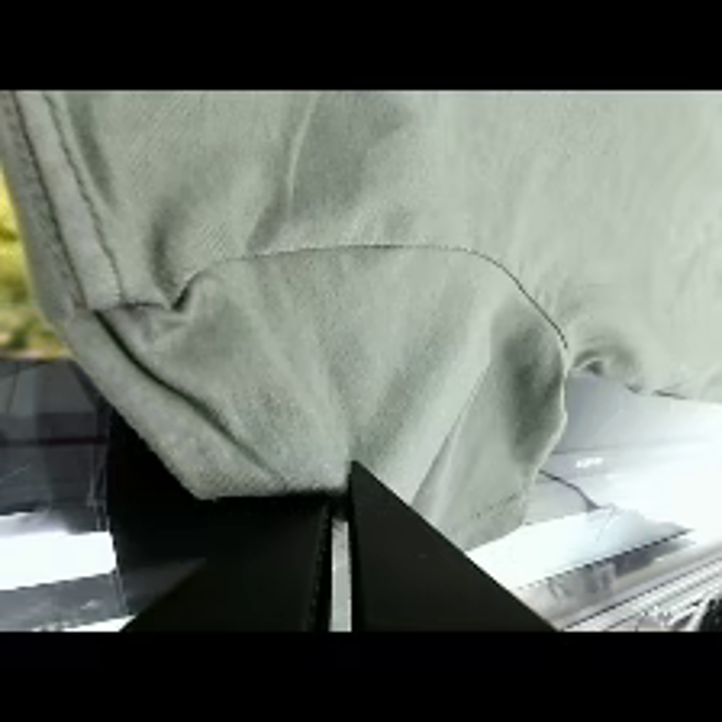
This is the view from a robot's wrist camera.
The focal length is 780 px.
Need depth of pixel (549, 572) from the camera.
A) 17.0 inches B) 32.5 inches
A)
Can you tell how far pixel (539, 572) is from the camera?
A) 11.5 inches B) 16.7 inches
B)
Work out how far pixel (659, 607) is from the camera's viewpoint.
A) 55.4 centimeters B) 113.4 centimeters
A)
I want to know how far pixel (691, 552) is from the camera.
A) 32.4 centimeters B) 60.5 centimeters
B)
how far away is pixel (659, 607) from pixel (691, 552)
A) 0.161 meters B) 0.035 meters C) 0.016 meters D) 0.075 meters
D)
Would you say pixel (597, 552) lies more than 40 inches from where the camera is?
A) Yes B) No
B)
